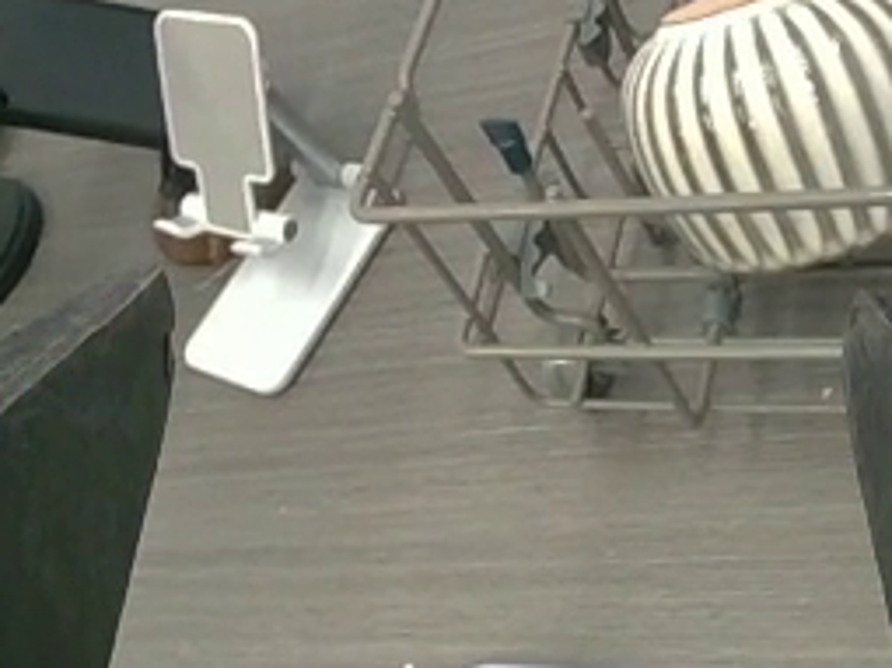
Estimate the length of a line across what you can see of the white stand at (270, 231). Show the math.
Actual span ≈ 12.8 cm
Edges: (268, 90), (274, 395)
Span in pixels = √((274 - 268)² + (395 - 90)²) = 305 px
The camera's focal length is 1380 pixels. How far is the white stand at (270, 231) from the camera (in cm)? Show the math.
Depth = focal length · actual span / span in pixels = 1380 · 12.8 / 305 = 57.9 cm
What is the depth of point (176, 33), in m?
0.563
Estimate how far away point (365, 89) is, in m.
0.683
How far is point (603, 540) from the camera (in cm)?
46.7
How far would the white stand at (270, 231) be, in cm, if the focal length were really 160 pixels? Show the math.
Depth = focal length · actual span / span in pixels = 160 · 12.8 / 305 = 6.7 cm
